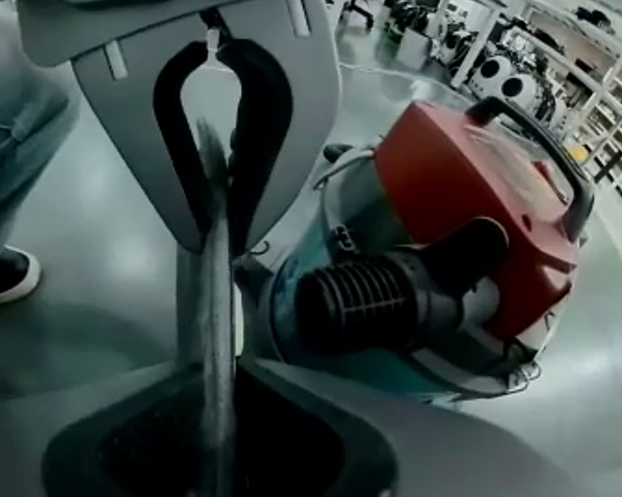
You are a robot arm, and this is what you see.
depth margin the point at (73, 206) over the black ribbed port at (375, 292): 12.3 inches
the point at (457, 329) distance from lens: 7.2 inches
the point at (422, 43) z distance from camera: 76.1 inches
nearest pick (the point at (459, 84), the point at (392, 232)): The point at (392, 232)
